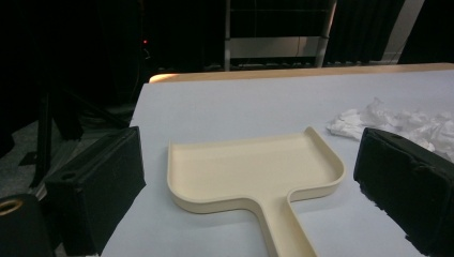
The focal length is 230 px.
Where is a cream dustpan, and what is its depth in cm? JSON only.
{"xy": [254, 174], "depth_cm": 24.1}
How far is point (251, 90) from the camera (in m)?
0.41
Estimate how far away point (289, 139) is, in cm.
29.0
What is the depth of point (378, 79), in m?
0.46
